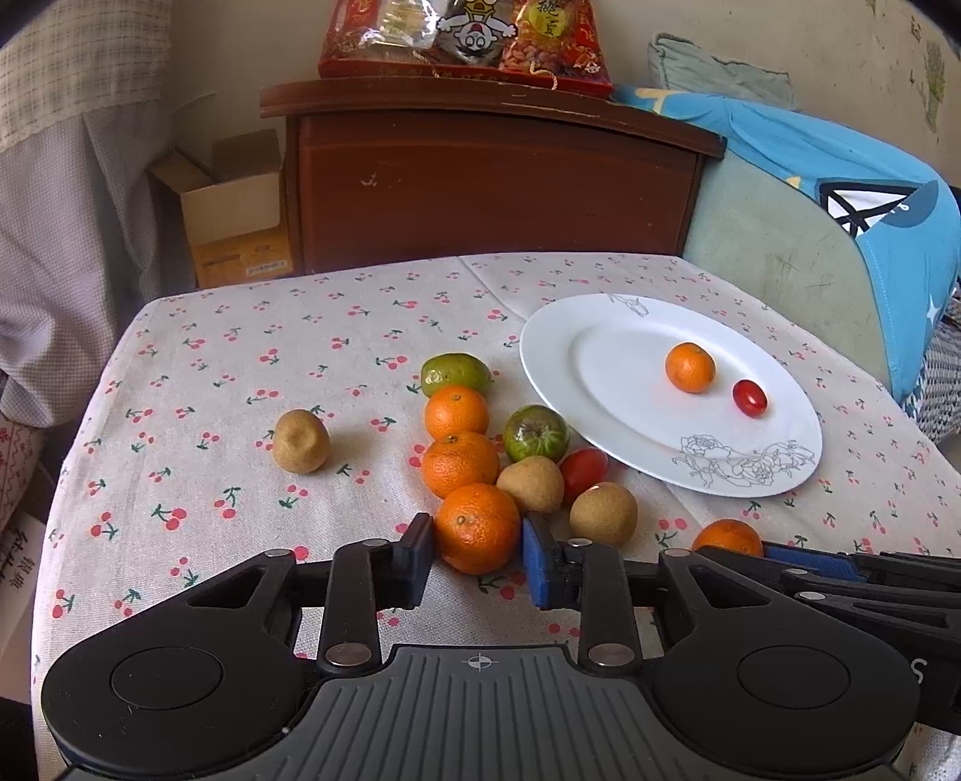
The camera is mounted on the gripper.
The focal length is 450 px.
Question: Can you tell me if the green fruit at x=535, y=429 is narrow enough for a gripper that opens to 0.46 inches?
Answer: No.

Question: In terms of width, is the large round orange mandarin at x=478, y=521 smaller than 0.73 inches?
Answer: No.

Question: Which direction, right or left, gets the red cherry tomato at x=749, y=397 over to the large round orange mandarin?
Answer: left

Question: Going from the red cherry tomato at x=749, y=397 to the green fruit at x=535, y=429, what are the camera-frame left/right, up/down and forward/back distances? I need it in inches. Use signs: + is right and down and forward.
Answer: [-5.6, 0.7, -2.1]

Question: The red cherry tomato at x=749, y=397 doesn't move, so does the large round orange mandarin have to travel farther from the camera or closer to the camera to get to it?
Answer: farther

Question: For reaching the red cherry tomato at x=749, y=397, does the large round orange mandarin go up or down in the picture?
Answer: up

